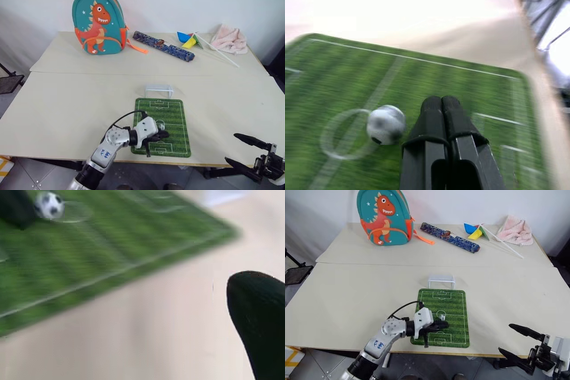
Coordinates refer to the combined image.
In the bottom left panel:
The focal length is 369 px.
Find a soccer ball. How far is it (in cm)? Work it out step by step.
Position in the image: (49, 206)
Edges: (34, 205), (64, 205)
Size in the image = 64 − 34 = 30 px
True size ≈ 2.3 cm
Distance = focal length × true size / size in the image = 369 × 2.3 / 30 = 28.3 cm
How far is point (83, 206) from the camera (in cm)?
31.7
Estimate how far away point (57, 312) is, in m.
0.214
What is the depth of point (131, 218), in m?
0.307
